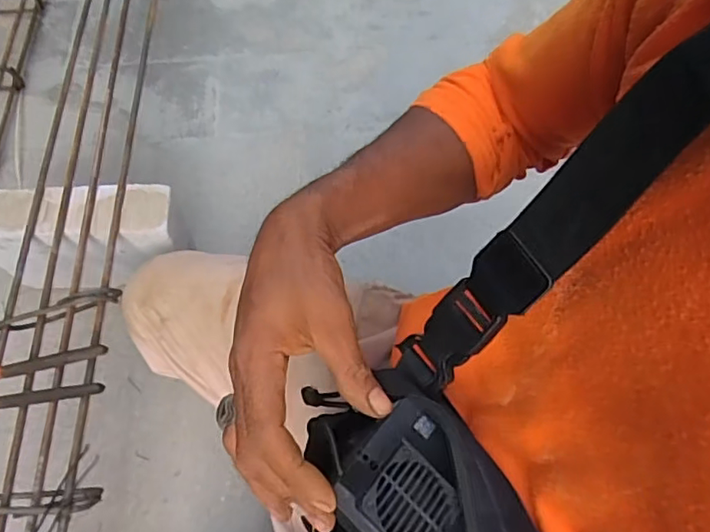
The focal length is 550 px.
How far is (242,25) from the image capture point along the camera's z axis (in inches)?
42.25

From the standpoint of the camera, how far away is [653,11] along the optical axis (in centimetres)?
25.5

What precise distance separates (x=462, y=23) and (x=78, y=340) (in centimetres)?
93.4

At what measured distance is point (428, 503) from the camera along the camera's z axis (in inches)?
11.60

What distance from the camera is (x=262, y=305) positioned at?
12.21 inches

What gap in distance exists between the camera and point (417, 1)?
1.121 meters

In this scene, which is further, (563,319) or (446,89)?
(446,89)

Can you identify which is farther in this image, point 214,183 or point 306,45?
point 306,45

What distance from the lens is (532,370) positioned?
346mm

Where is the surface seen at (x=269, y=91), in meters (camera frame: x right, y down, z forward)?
(-0.168, -0.338, 1.009)

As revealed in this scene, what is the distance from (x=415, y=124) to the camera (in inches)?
16.23

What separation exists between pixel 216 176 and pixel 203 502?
51.1 centimetres

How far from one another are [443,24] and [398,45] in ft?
0.340

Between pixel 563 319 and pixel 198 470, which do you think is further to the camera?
pixel 198 470

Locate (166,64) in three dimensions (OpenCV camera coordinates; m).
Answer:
(-0.384, -0.411, 1.031)

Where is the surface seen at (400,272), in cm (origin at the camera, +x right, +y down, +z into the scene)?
(6.7, 0.5, 89.6)

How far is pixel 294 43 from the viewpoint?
1072 mm

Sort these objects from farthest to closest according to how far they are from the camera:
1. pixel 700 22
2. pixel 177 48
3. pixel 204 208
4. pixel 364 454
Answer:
pixel 177 48 → pixel 204 208 → pixel 364 454 → pixel 700 22

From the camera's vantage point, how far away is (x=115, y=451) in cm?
77.0

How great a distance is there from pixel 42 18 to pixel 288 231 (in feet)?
3.450

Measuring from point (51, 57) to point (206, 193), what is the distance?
0.481 metres

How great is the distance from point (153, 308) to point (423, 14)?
2.759 ft

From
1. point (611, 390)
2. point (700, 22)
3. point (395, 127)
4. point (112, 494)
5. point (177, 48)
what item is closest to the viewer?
point (700, 22)
